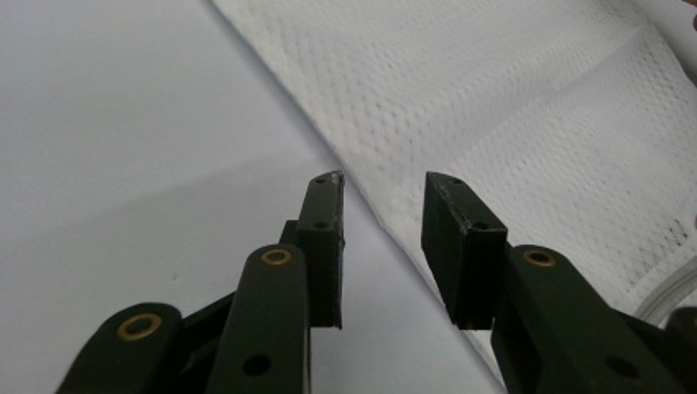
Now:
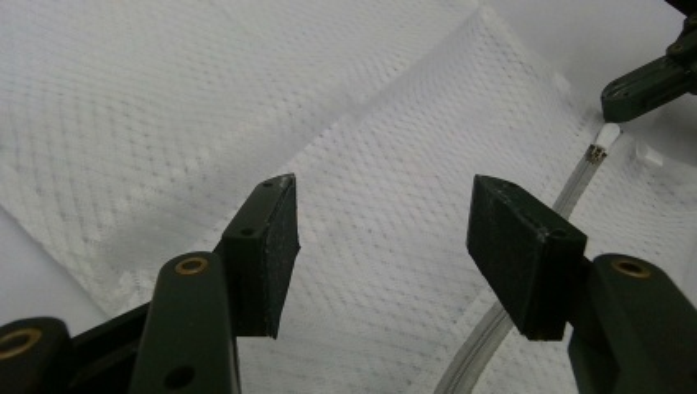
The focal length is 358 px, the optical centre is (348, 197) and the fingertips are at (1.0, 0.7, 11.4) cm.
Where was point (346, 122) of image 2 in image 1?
[538, 103]
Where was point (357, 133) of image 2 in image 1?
[544, 116]
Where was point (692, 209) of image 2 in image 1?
out of view
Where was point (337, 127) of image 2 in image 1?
[532, 106]
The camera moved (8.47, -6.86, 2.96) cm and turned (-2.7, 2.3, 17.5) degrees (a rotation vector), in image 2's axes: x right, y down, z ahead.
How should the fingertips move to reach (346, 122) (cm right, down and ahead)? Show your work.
Same point in image 1: (538, 103)
Lens distortion: small
Corrected for the turn = (538, 103) rotated by (2.7, -2.3, -17.5) degrees = (484, 36)
Shift in x = 484 - 346 = 138 px
Pixels from centre = 484 - 348 = 136 px
Depth = (focal length × move right - pixels from centre × move ahead) / shift = (358 × 8.47 - 136 × 2.96) / 138 = (3032.26 - 402.56) / 138 = 2629.7 / 138 = 19.1 cm
Right of the camera = (x - centre x) × depth / focal length = (346 - 348) × 19.1 / 358 = -0.1 cm
Down from the camera = (y - centre y) × depth / focal length = (122 - 197) × 19.1 / 358 = -4.0 cm
From the fingertips = (right, down, depth) - fingertips = (-0.1, -4.0, 19.1) - (1.0, 0.7, 11.4) = (-1.1, -4.7, 7.7) cm
Would closing now pinch that exact spot? no
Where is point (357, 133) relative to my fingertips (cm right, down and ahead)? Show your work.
Same point in image 1: (544, 116)
Lens distortion: small
Corrected for the turn = (544, 116) rotated by (2.7, -2.3, -17.5) degrees = (493, 47)
Shift in x = 493 - 357 = 136 px
Pixels from centre = 493 - 348 = 145 px
Depth = (focal length × move right - pixels from centre × move ahead) / shift = (358 × 8.47 - 145 × 2.96) / 136 = (3032.26 - 429.2) / 136 = 2603.06 / 136 = 19.1 cm
Right of the camera = (x - centre x) × depth / focal length = (357 - 348) × 19.1 / 358 = 0.5 cm
Down from the camera = (y - centre y) × depth / focal length = (133 - 197) × 19.1 / 358 = -3.4 cm
From the fingertips = (right, down, depth) - fingertips = (0.5, -3.4, 19.1) - (1.0, 0.7, 11.4) = (-0.5, -4.1, 7.7) cm
Would closing now pinch that exact spot? no
